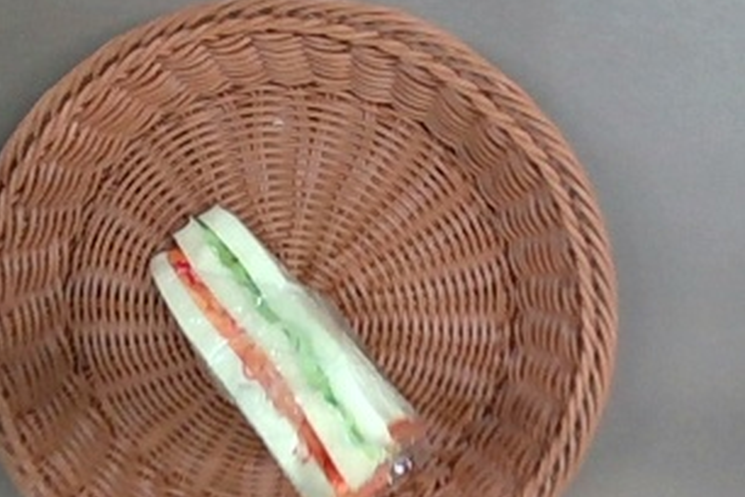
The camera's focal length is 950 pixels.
Which would take more wrapping paper to cover completely, the sandwich or the basket located at (400, 174)?
The basket
If someone wrote a minus sign in front of their answer for the length of the sandwich minus the length of the basket located at (400, 174), did they err?
No
